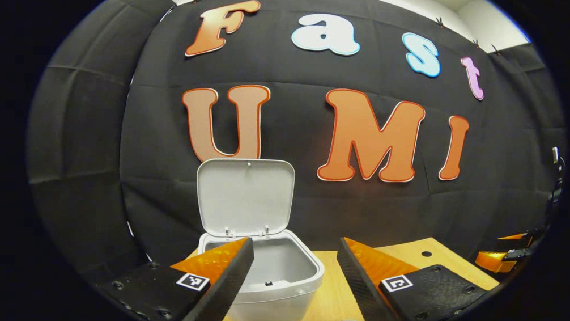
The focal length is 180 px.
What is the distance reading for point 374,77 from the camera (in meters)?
0.49

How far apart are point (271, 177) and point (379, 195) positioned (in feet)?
1.41

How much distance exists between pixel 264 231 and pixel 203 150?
360 millimetres

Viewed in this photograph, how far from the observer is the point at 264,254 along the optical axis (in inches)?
17.00

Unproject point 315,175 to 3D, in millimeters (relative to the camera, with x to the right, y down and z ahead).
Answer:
(97, 54, 567)

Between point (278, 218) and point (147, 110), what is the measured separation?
2.088 ft

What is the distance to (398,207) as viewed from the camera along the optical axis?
59.4cm

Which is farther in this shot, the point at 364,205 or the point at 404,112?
the point at 364,205

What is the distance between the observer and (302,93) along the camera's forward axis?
51.5 centimetres

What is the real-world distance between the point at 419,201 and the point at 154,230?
116.5 centimetres

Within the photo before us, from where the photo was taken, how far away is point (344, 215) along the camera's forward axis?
0.61 metres

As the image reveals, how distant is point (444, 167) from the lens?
540mm

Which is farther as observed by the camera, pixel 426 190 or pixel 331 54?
pixel 426 190

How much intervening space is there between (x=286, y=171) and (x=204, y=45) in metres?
0.60

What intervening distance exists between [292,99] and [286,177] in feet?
0.92

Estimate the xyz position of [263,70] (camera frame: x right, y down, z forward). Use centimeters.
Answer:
(-7.3, -32.2, 50.6)

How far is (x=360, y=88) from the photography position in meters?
0.50

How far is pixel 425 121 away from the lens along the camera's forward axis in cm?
50.5

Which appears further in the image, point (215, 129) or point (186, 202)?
point (186, 202)

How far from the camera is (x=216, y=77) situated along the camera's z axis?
513 mm

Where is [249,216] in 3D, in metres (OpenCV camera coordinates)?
(-0.083, 0.145, 0.390)
